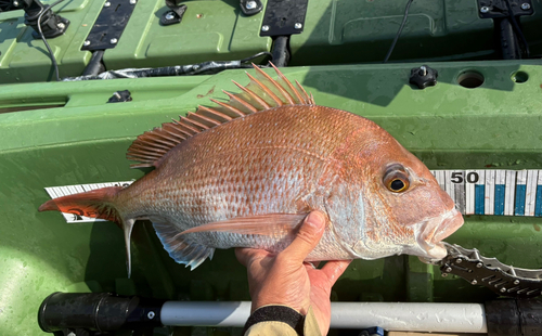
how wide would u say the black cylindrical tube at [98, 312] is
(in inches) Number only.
2.0
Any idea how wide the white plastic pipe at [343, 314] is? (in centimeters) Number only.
2.7
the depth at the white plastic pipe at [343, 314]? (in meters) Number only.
0.643
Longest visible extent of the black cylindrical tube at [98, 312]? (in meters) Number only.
0.164
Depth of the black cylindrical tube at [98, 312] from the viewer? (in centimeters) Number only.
71.2
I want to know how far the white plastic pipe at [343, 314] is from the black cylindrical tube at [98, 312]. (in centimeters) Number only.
32.8
